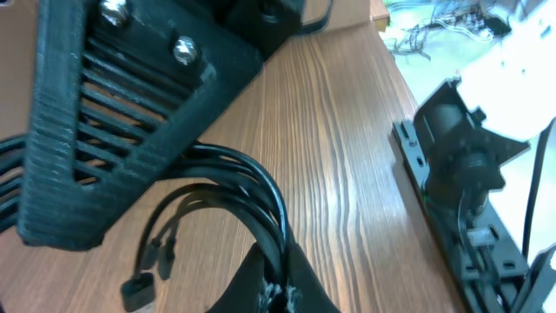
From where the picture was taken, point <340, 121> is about 0.513 m away.
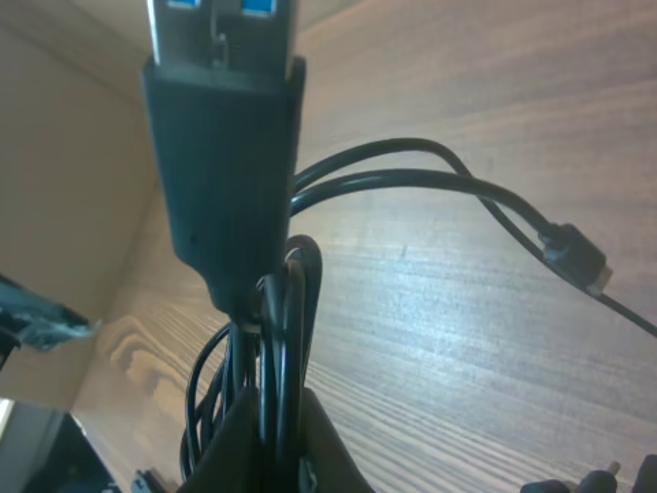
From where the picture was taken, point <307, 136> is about 0.629 m away.
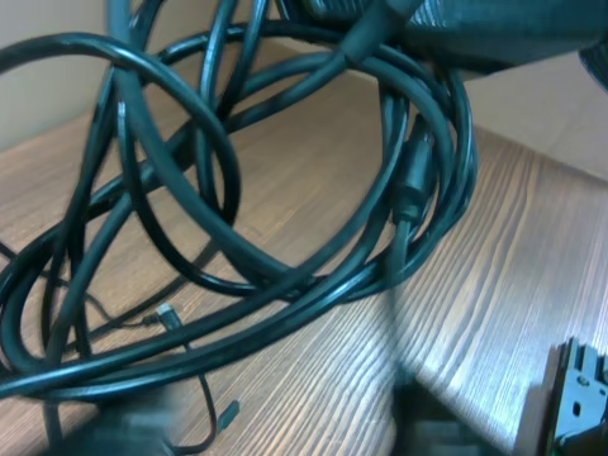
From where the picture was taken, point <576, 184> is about 0.708 m away.
